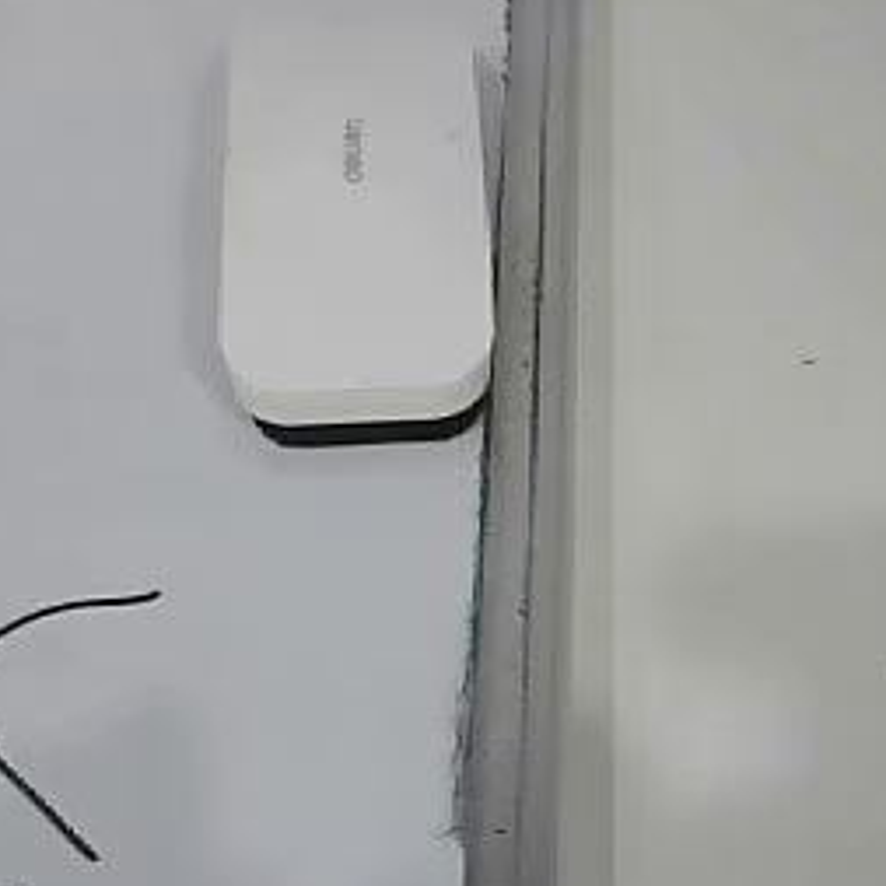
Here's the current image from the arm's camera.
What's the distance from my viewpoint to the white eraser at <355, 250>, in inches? Around 15.4 inches.
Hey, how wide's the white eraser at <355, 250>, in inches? Around 2.4 inches.
